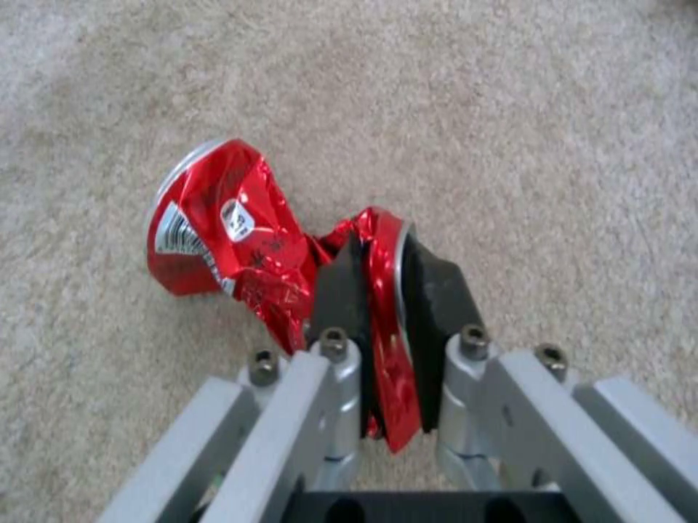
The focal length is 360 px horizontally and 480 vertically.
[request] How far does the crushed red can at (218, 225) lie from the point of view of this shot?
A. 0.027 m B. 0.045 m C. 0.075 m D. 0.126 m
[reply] D
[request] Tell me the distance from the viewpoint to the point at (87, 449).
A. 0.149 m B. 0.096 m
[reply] A
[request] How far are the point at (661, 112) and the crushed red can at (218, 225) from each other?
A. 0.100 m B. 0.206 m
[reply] B
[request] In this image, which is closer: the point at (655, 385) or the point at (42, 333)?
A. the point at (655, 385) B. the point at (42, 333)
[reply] A
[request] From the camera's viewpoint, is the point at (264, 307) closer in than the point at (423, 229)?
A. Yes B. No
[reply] A
